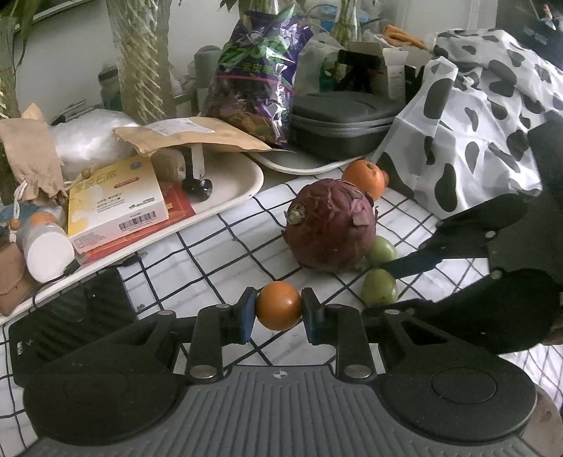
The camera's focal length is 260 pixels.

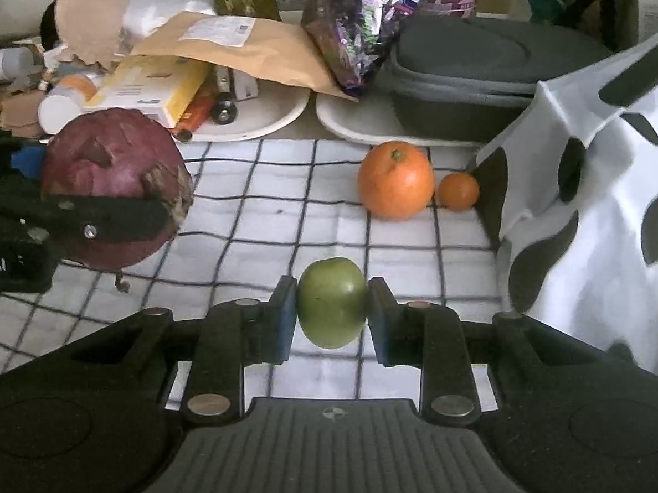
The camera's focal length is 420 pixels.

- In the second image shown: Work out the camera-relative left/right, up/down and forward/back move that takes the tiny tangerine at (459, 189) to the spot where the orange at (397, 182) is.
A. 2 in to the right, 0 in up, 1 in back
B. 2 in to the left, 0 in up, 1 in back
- B. 2 in to the left, 0 in up, 1 in back
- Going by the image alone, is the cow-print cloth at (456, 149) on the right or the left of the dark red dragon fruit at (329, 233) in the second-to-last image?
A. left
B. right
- B. right
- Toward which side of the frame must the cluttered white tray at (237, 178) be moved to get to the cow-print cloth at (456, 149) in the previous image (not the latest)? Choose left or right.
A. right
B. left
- A. right
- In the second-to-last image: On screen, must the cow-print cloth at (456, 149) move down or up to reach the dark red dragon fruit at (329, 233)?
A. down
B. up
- A. down
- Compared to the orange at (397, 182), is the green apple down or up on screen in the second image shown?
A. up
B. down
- B. down
